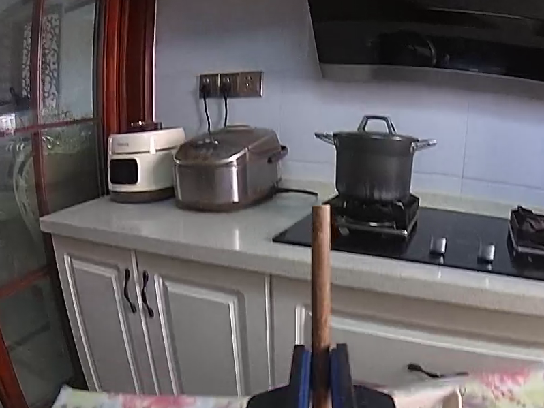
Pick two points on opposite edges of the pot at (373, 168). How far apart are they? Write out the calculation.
Real size ≈ 25.8 cm
Opposite edges: (335, 174), (434, 140)
Size in pixels = √((434 - 335)² + (174 - 140)²) = 105 px
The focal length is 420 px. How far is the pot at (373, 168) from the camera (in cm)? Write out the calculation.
Distance = focal length · real size / size in pixels = 420 · 25.8 / 105 = 103.2 cm
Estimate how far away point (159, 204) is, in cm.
121.2
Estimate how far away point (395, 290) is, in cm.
76.7
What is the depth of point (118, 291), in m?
1.067
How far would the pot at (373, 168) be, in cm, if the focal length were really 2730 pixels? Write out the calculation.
Distance = focal length · real size / size in pixels = 2730 · 25.8 / 105 = 670.8 cm
